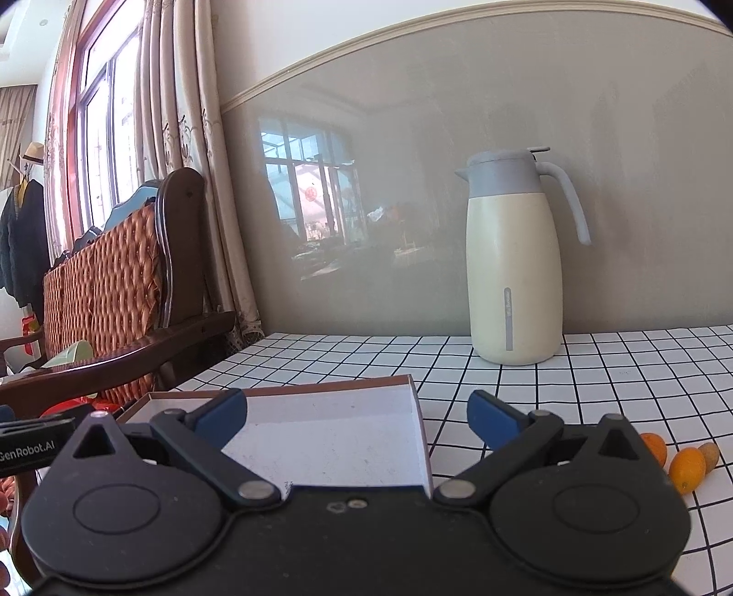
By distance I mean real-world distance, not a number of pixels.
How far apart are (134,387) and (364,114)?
0.757 metres

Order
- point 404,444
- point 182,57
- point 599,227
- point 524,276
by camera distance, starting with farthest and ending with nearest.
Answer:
point 182,57 → point 599,227 → point 524,276 → point 404,444

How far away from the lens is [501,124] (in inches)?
17.58

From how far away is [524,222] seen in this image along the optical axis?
363 millimetres

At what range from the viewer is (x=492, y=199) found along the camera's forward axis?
14.72 inches

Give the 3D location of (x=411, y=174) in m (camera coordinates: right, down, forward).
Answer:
(0.087, -0.232, 0.540)

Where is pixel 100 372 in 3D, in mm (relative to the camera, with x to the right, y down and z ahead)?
(-416, 96, 427)

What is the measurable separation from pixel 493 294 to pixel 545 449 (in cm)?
35.2

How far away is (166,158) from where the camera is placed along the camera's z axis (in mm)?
694

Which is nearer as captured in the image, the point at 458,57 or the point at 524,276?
the point at 524,276

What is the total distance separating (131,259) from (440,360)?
0.708m

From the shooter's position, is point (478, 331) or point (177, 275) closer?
point (478, 331)

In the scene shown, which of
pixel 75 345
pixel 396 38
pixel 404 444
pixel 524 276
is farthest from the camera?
pixel 75 345

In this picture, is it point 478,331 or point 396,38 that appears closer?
point 478,331

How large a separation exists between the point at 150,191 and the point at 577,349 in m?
0.941

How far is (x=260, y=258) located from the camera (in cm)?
73.8

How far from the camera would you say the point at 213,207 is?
69.2cm

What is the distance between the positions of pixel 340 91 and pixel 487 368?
544mm

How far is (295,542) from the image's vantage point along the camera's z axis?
0.144ft

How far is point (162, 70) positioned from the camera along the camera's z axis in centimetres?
61.6

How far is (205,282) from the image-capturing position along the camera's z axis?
71.4 centimetres

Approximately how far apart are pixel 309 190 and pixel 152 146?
1.612ft

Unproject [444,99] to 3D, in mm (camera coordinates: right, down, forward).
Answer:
(139, -351, 474)
